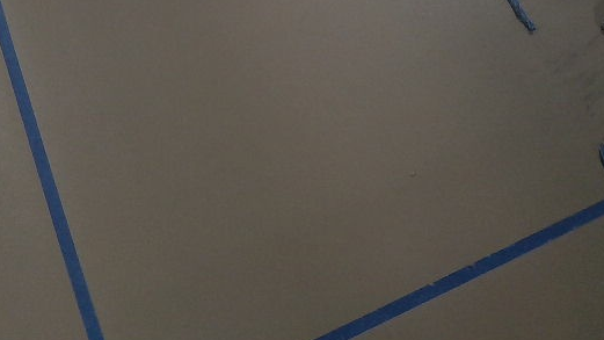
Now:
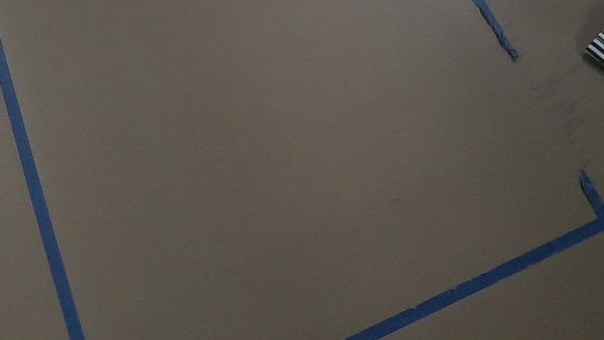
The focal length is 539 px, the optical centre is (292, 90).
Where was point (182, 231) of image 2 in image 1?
[195, 209]
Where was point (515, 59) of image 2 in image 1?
[532, 32]
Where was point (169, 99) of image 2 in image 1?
[179, 76]
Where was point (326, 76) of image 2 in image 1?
[338, 50]
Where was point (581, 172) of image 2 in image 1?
[600, 145]
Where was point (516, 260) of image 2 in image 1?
[535, 235]
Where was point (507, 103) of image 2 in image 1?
[524, 77]
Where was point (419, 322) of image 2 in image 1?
[437, 298]
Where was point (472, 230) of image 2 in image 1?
[490, 205]
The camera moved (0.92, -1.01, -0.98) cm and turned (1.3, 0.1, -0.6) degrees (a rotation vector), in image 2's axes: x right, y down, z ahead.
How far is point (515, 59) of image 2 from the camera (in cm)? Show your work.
Match in image 1: (532, 32)
Lens distortion: small
With the camera's turn undone = (532, 32) rotated by (-1.3, -0.1, 0.6) degrees = (531, 47)
Disparity in x = 531 - 515 = 16 px
Pixels from centre = 531 - 292 = 239 px
Depth = (focal length * move right - pixels from centre * move ahead) / disparity = (539 * 0.92 - 239 * (-0.98)) / 16 = (495.88 - (-234.22)) / 16 = 730.1 / 16 = 45.6 cm
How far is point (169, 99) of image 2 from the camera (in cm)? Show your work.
Match in image 1: (179, 76)
Lens distortion: small
With the camera's turn undone = (179, 76) rotated by (-1.3, -0.1, 0.6) degrees = (178, 87)
Disparity in y = 87 - 99 = -12 px
Pixels from centre = 87 - 90 = -3 px
Depth = (focal length * move down - pixels from centre * move ahead) / disparity = (539 * (-1.01) - (-3) * (-0.98)) / (-12) = (-544.39 - 2.94) / (-12) = -547.33 / (-12) = 45.6 cm
